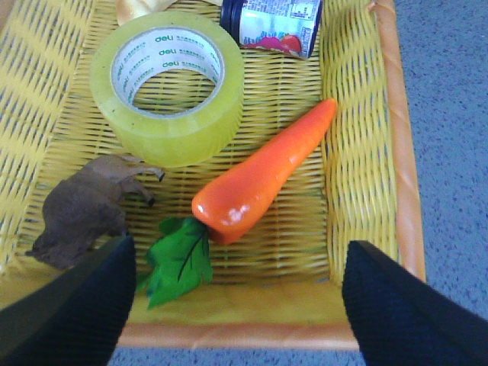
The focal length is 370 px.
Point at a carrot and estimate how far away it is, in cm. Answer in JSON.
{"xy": [232, 202], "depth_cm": 24.3}
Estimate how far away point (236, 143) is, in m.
0.302
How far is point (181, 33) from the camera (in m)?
0.293
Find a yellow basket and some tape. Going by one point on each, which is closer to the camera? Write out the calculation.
Yellow basket: at (273, 295), depth ≈ 23.1 cm
Tape: at (158, 42), depth ≈ 29.9 cm
Depths: 23.1 < 29.9
Closer: yellow basket
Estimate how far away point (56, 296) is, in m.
0.078
